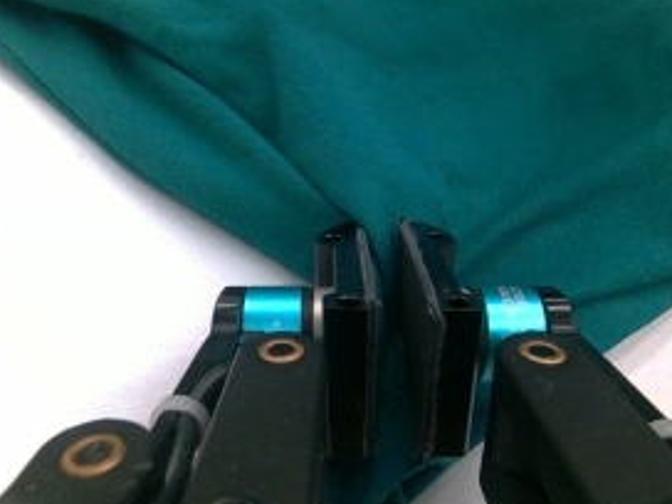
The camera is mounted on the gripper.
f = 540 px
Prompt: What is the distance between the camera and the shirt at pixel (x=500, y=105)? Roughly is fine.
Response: 15 centimeters

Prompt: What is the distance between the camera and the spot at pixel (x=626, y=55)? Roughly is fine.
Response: 16 centimeters

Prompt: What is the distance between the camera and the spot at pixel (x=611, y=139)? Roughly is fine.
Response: 14 centimeters

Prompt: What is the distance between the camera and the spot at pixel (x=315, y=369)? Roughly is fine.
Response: 7 centimeters

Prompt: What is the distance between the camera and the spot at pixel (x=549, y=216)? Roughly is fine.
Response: 12 centimeters

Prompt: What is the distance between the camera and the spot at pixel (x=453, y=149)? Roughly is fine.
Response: 13 centimeters

